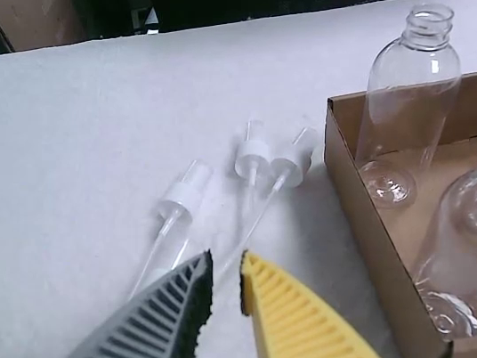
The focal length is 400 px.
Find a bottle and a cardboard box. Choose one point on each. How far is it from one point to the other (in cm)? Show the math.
Bottle: at (414, 81), depth ≈ 18.9 cm
Cardboard box: at (26, 1), depth ≈ 127.9 cm
Gap across the image ≈ 93.2 cm
Depth gap = 127.9 - 18.9 = 109.0 cm
Distance = √(gap across the image² + depth gap²) = √(93.2² + 109.0²) = 143.4 cm
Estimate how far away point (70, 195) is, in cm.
28.0
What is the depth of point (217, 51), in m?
0.407
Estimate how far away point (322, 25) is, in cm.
42.1
